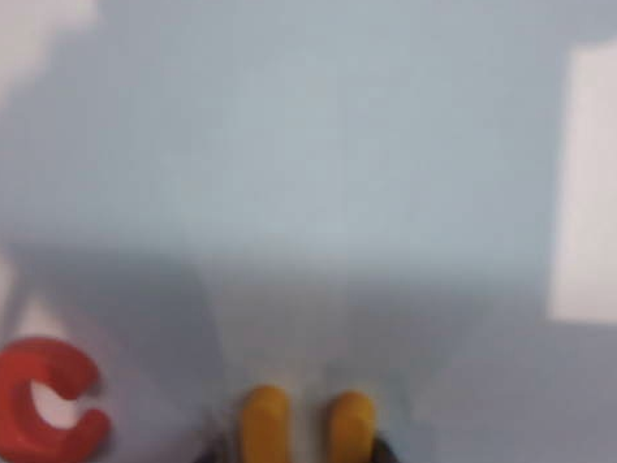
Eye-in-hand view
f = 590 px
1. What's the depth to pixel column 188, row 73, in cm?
Estimated at 8.9 cm.
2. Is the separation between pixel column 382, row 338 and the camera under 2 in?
no
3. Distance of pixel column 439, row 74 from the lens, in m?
Approximately 0.083 m.
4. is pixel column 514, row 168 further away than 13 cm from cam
no
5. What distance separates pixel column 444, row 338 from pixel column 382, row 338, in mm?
Estimated: 10 mm.
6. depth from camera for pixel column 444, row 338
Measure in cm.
Pixel column 444, row 338 sits about 9.4 cm away.
